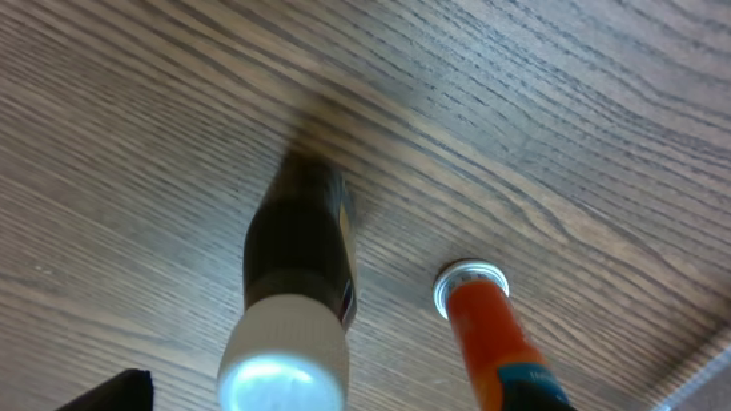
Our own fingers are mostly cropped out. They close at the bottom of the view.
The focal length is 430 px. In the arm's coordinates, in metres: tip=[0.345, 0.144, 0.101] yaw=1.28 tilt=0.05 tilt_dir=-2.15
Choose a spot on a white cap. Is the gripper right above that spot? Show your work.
White cap: at (286, 361)
Going straight down, the gripper lands at: (321, 393)
Gap right in the image ~ -0.007 m
Gap up in the image ~ 0.013 m
Image right, in the arm's axes = (cos(yaw), sin(yaw)) = (cos(1.28), sin(1.28)) = (0.287, 0.958)
Image up, in the arm's axes = (-sin(yaw), cos(yaw)) = (-0.958, 0.287)
Move = gap right * image right + gap up * image up = -0.007 * (0.287, 0.958) + 0.013 * (-0.958, 0.287) = (-0.014, -0.003) m
Target = tip + move = (0.345, 0.144) + (-0.014, -0.003) = (0.331, 0.141) m
Length of the move = sqrt((-0.014)**2 + (-0.003)**2) = 0.014 m
Lined up (within 0.02 m)? 0.014 < 0.02, so yes
